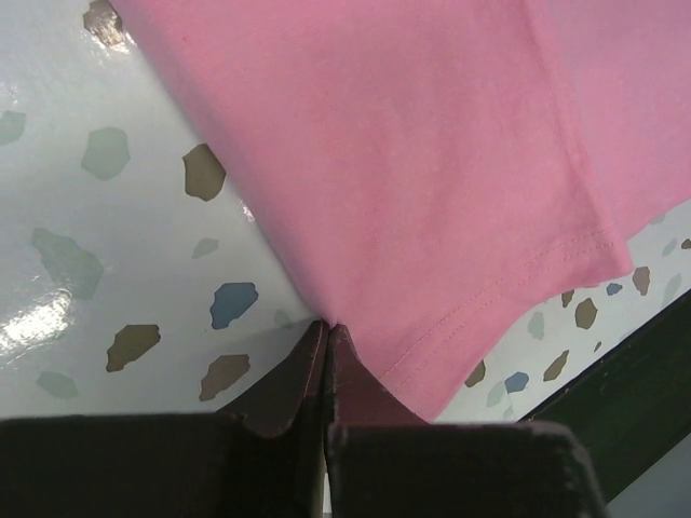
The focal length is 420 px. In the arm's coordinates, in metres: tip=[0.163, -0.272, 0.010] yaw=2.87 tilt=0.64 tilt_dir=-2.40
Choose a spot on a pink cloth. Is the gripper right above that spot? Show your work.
Pink cloth: pixel (402, 145)
Going straight down, the gripper lands at: (328, 331)
Offset right in the image ≈ 0.024 m
Offset up in the image ≈ 0.064 m
Image right, in the arm's axes = (cos(yaw), sin(yaw)) = (cos(2.87), sin(2.87)) = (-0.963, 0.268)
Image up, in the arm's axes = (-sin(yaw), cos(yaw)) = (-0.268, -0.963)
Move = offset right × image right + offset up × image up = 0.024 × (-0.963, 0.268) + 0.064 × (-0.268, -0.963) = (-0.040, -0.055) m
Target = tip + move = (0.163, -0.272) + (-0.040, -0.055) = (0.123, -0.327) m
Length of the move = √((-0.040)² + (-0.055)²) = 0.068 m
Lined up (within 0.02 m)? 0.068 ≥ 0.02, so no
